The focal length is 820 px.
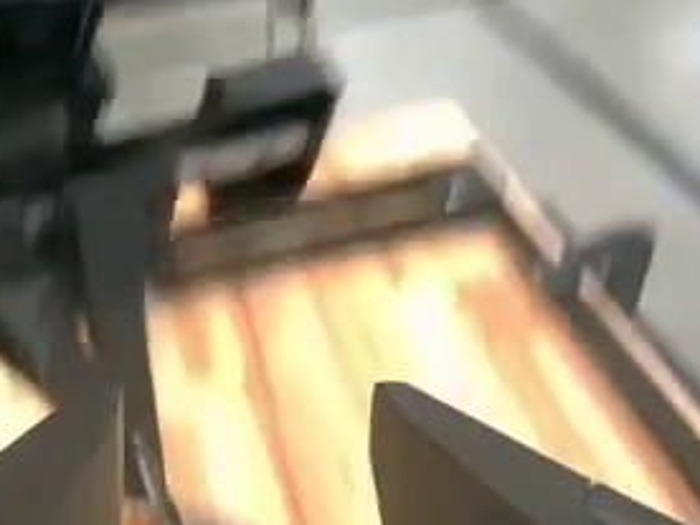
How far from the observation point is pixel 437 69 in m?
2.587

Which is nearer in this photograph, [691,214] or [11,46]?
[11,46]

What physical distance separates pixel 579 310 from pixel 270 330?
23.7 centimetres

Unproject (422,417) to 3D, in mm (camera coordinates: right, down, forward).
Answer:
(8, 17, 96)

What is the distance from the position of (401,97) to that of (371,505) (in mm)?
2030

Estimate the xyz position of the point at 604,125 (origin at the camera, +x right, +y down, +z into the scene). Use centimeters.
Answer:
(65.3, -36.1, 236.0)

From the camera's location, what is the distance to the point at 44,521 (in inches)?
2.46

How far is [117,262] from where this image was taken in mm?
196

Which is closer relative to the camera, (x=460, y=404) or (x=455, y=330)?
(x=460, y=404)

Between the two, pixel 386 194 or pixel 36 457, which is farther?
pixel 386 194

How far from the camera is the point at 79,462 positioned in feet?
0.243

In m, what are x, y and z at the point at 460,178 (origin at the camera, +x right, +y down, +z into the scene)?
(0.095, -0.076, 0.787)

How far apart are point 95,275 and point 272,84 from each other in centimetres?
7.5

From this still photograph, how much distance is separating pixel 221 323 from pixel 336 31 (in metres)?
2.265

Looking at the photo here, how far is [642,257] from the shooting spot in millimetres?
715

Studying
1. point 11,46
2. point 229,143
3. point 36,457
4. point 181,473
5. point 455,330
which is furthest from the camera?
point 455,330

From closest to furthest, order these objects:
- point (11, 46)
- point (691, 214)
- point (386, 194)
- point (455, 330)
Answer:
point (11, 46) < point (455, 330) < point (386, 194) < point (691, 214)

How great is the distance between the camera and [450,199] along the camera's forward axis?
0.769 metres

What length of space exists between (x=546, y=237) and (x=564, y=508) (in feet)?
2.184

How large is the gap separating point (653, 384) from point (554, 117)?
1.865m

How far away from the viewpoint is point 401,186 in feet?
2.573

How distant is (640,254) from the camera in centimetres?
71.1

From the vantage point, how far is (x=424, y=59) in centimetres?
264.2
